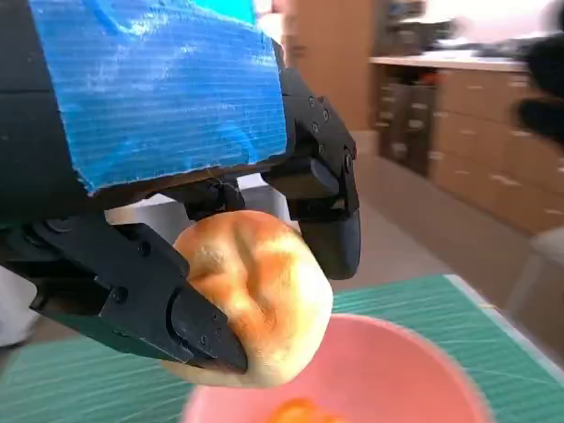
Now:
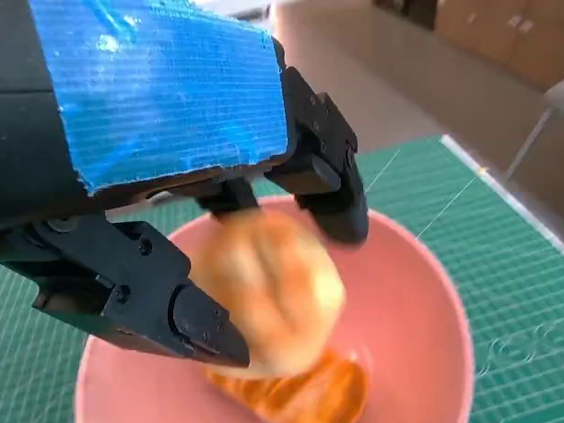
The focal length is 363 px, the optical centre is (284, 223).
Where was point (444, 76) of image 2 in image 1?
[441, 217]
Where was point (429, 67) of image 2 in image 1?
[428, 209]
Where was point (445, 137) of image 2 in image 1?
[451, 276]
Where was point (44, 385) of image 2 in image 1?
out of view
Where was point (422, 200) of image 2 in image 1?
[433, 328]
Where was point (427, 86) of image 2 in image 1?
[426, 225]
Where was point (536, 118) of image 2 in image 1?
[529, 261]
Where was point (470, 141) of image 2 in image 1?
[469, 278]
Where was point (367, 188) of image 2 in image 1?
[385, 314]
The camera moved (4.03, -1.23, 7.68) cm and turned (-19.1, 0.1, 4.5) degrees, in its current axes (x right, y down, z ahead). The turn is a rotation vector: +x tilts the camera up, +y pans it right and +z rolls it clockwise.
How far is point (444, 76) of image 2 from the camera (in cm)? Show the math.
Match in image 1: (441, 217)
Lens distortion: small
Without the rotation = (441, 217) rotated by (19.1, -0.1, -4.5) degrees = (445, 77)
Parallax in x = 445 - 444 = 1 px, too small to triangulate
Depth by eye ~ 203.8 cm
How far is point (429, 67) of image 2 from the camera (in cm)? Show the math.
Match in image 1: (428, 209)
Lens distortion: small
Without the rotation = (428, 209) rotated by (19.1, -0.1, -4.5) degrees = (432, 69)
Parallax in x = 432 - 429 = 3 px, too small to triangulate
Depth by eye ~ 213.5 cm
